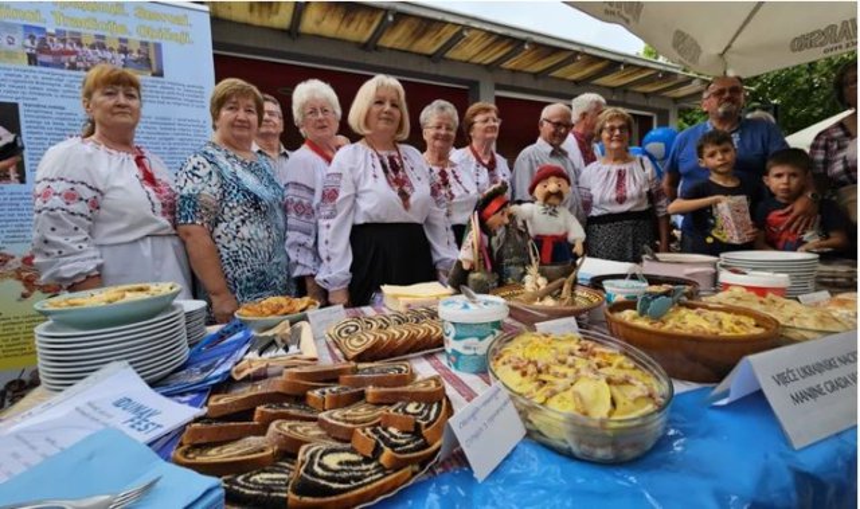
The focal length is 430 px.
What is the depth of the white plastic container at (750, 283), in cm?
123.7
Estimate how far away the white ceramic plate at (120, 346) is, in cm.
89.3
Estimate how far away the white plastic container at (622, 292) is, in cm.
120.1
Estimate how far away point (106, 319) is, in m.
0.902
